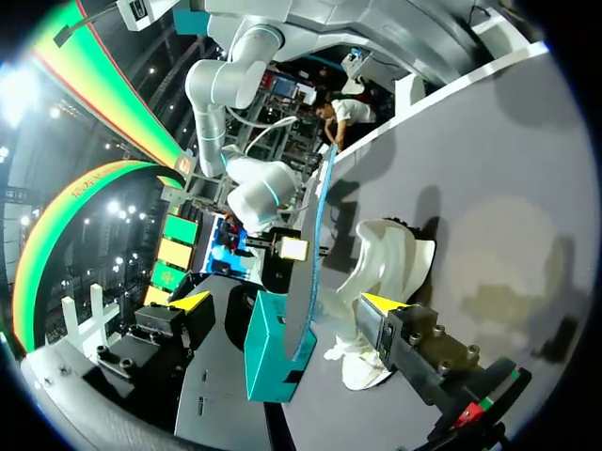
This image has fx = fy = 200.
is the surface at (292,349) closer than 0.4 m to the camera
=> Yes.
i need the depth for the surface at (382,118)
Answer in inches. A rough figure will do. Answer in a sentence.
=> The distance from the camera to the surface at (382,118) is 66 in.
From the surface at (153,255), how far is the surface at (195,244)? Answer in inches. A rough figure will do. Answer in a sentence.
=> From the surface at (153,255) to the surface at (195,244) it is 68 in.
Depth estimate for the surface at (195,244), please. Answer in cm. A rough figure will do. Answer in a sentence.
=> Relative to the camera, the surface at (195,244) sits at a depth of 600 cm.
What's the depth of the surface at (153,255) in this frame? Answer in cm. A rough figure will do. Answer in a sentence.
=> In this image, the depth of the surface at (153,255) is roughly 566 cm.
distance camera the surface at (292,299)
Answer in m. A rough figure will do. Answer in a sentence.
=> Relative to the camera, the surface at (292,299) sits at a depth of 0.23 m.
